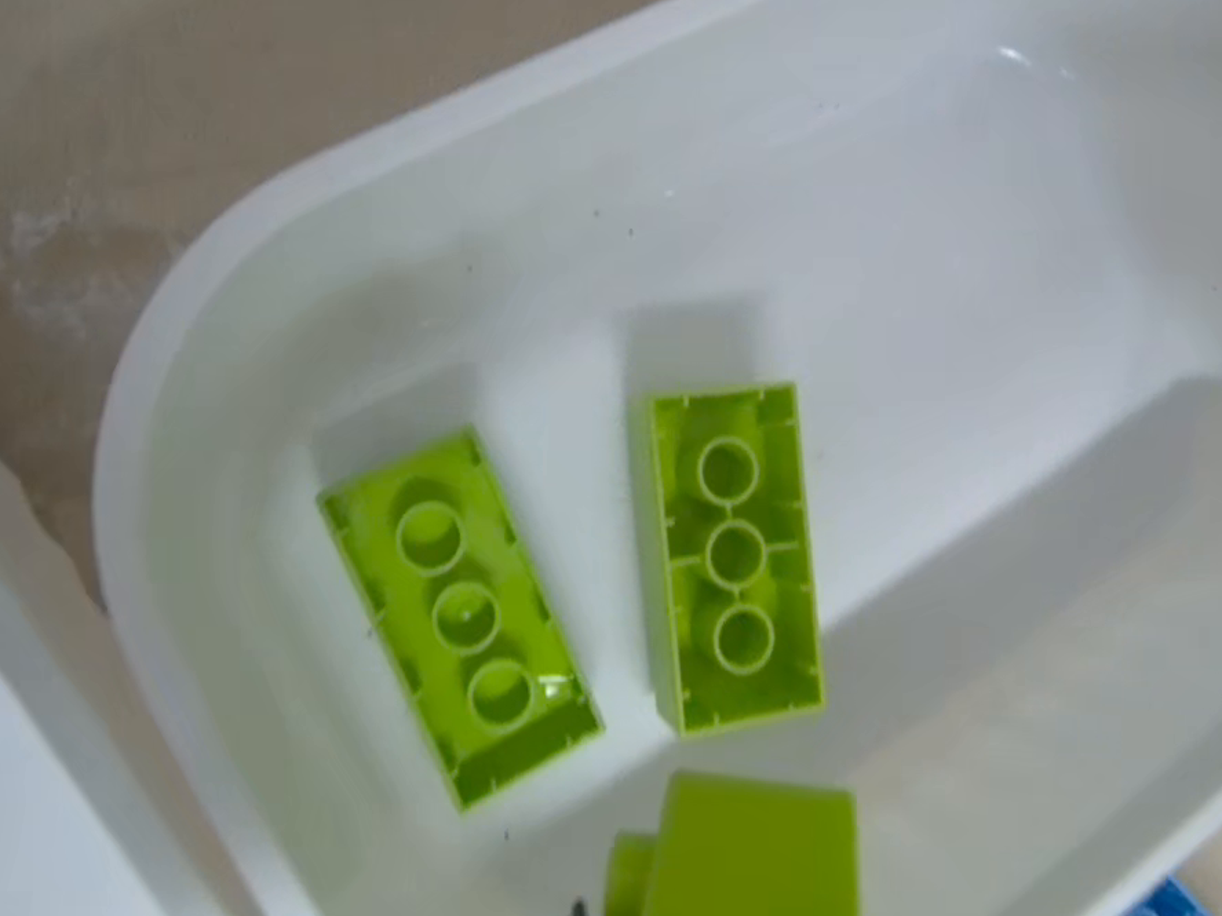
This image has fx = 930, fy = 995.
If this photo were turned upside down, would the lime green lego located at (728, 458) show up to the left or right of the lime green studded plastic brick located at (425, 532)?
left
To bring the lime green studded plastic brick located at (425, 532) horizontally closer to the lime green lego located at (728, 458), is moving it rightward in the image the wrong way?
no
